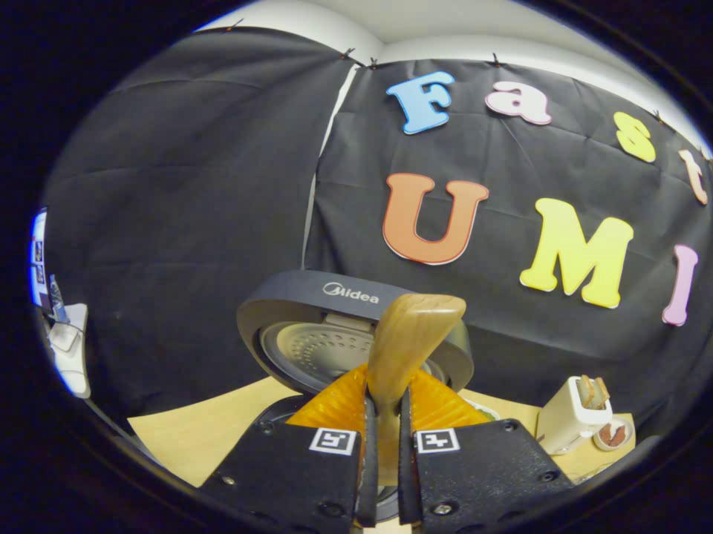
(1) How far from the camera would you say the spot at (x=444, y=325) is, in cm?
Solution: The camera is 8.5 cm from the spot at (x=444, y=325).
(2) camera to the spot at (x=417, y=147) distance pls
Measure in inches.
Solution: 27.5 in.
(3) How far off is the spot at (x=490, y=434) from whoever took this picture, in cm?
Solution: That's 5.3 cm.
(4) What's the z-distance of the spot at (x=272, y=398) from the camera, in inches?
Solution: I'd say 19.7 in.
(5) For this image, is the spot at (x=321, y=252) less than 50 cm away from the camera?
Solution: no
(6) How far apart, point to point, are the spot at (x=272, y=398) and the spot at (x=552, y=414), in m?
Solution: My estimate is 0.721 m.
